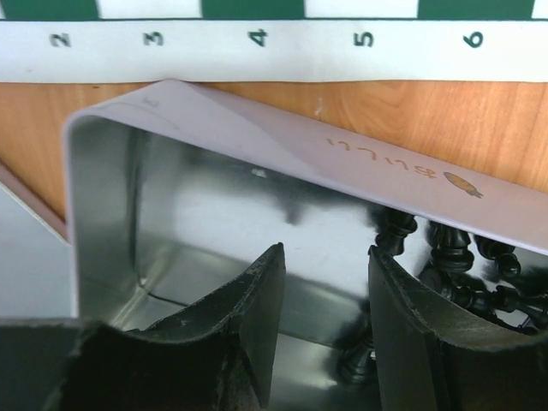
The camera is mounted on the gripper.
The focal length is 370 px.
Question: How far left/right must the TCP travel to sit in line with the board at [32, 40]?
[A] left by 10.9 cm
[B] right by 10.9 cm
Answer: A

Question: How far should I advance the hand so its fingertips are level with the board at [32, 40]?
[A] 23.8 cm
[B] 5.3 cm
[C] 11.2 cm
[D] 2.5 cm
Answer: B

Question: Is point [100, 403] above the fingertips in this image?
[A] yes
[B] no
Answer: B

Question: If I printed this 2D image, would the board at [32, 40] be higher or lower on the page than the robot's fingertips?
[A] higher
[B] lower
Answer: A

